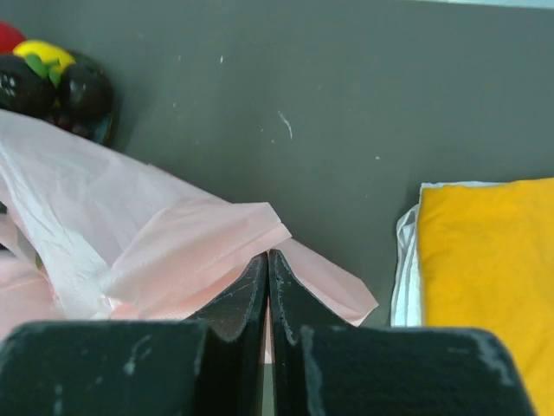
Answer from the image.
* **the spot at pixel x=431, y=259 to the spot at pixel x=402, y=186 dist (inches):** 3.9
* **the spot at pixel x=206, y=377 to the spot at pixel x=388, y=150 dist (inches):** 16.2
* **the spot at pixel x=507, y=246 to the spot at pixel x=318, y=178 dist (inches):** 8.2
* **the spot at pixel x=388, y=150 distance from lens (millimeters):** 409
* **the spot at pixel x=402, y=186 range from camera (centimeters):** 39.8
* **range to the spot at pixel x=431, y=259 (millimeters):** 336
